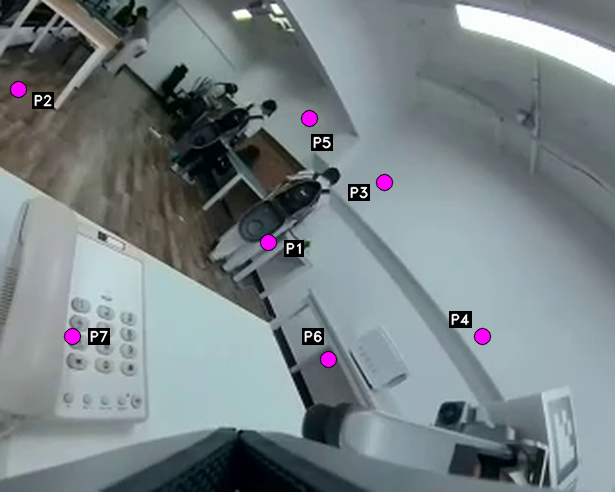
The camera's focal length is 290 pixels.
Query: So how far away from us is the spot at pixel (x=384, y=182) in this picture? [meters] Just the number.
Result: 3.16
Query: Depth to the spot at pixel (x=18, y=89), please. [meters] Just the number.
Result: 1.47
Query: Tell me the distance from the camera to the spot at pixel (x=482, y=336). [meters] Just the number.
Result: 2.06
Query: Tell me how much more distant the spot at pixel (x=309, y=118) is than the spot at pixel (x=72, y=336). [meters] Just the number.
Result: 4.14
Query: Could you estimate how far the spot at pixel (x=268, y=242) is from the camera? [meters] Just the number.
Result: 2.88
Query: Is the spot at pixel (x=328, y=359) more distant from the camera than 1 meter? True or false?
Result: true
